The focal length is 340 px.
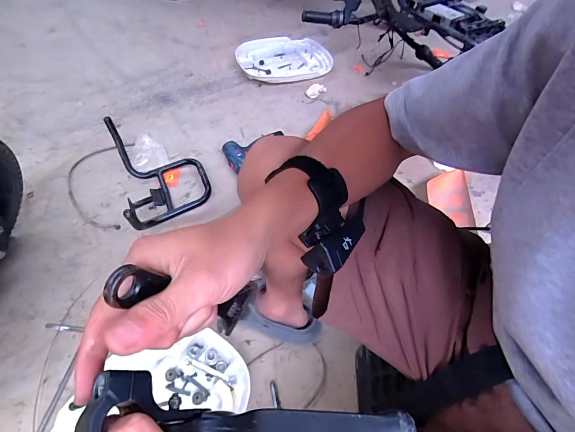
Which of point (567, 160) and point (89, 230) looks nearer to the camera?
point (567, 160)

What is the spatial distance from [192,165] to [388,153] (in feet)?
2.315

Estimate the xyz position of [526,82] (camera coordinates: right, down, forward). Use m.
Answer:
(0.166, -0.093, 0.246)

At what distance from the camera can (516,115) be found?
0.260 meters

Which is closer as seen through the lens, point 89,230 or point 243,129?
point 89,230

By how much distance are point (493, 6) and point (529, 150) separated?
1.311 meters

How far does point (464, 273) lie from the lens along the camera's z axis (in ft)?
1.293

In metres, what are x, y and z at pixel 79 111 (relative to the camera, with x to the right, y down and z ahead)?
(-0.672, -0.338, 1.084)

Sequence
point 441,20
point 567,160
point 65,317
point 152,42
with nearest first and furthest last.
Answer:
point 567,160 → point 65,317 → point 441,20 → point 152,42

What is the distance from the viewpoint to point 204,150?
40.25 inches

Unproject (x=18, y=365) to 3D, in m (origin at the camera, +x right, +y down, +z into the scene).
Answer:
(-0.513, 0.284, 0.634)

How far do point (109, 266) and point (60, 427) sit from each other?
0.316 metres

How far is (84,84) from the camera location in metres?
1.154

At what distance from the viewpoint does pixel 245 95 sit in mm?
1224

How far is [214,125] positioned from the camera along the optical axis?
1112 millimetres

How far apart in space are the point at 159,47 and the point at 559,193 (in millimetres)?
1426

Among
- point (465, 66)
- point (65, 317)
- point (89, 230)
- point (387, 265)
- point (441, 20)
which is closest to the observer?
point (465, 66)

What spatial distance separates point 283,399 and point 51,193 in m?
0.761

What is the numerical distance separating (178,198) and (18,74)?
0.764m

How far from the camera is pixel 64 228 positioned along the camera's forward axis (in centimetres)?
82.0

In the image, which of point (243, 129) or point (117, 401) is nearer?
point (117, 401)

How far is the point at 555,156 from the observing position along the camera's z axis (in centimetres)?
23.2

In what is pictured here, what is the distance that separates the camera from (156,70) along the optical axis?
1240 millimetres
